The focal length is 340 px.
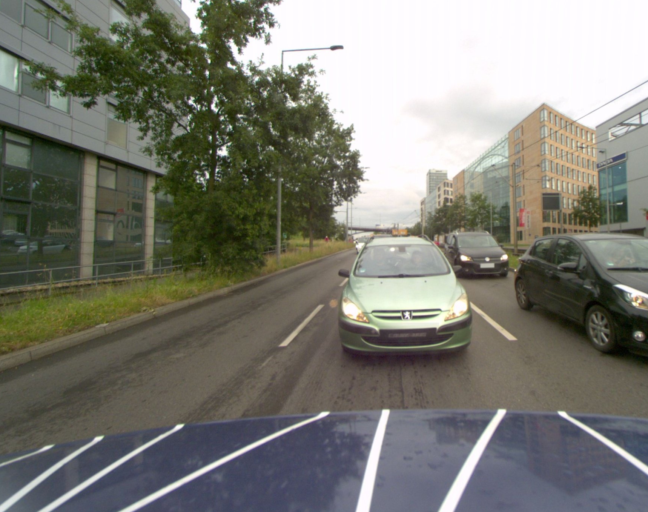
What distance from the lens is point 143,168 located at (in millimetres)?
26694

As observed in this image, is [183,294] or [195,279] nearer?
[183,294]

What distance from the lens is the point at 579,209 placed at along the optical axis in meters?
35.1

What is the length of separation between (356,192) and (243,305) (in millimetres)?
20797

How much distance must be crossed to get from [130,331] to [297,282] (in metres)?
6.56

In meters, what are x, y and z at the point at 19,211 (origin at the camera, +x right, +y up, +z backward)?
(-14.41, 2.29, -19.79)

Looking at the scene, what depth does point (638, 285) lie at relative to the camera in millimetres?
3602

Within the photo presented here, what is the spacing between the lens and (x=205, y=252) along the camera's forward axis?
39.1ft

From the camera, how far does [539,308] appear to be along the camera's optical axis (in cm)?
535

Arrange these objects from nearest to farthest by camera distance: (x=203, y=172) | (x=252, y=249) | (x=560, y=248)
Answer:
(x=560, y=248), (x=252, y=249), (x=203, y=172)

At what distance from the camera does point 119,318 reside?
767 centimetres

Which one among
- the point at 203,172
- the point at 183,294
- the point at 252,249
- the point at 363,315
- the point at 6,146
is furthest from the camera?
the point at 6,146

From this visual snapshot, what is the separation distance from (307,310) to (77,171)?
20.6m

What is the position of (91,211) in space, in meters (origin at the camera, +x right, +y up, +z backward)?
(-13.38, 2.76, -23.34)

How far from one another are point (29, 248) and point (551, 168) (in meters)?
75.0

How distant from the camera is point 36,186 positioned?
20.5 m

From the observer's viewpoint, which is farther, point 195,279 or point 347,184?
point 347,184

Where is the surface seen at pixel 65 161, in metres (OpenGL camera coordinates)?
(-13.87, 5.35, -21.90)

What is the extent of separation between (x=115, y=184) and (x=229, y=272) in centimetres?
1590

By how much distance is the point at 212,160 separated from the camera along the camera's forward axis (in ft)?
43.7

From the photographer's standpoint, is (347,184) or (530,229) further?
(530,229)

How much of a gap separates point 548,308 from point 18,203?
76.8ft

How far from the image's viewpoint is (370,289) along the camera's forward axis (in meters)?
4.84
